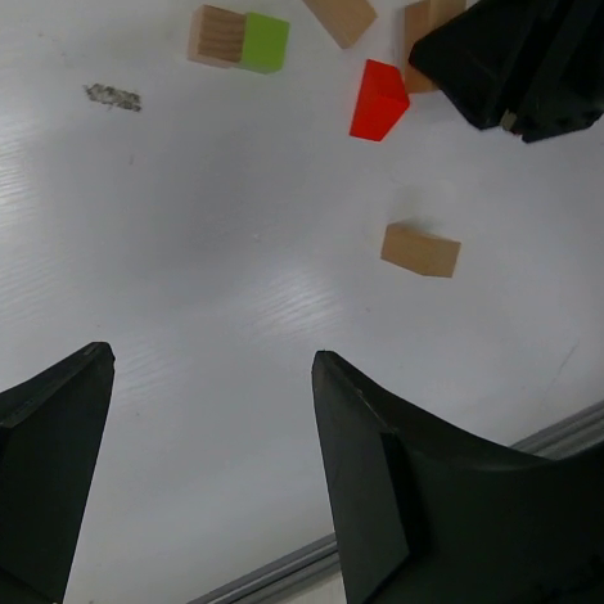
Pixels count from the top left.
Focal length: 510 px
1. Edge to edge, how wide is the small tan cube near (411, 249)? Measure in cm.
Probably around 2.7 centimetres.
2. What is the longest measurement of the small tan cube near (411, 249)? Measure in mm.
Somewhere around 52 millimetres.
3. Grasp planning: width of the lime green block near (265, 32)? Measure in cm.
It's about 2.4 centimetres across.
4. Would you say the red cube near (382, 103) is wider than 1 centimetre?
Yep
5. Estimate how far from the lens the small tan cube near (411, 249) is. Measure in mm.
Estimated at 338 millimetres.
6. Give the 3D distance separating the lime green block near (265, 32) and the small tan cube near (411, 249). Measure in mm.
It comes to 165 millimetres.
